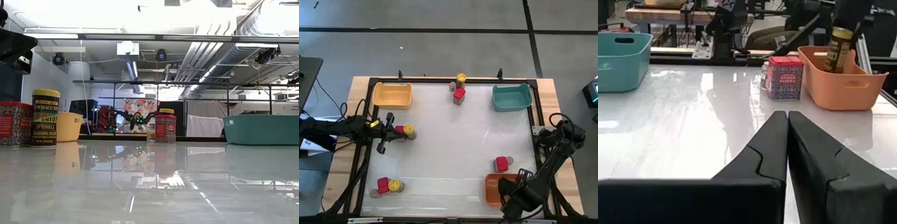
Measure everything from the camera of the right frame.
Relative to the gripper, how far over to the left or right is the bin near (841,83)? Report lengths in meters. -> That's 0.131 m right.
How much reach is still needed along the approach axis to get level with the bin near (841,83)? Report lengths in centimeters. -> Roughly 38.0 cm ahead of the tips.
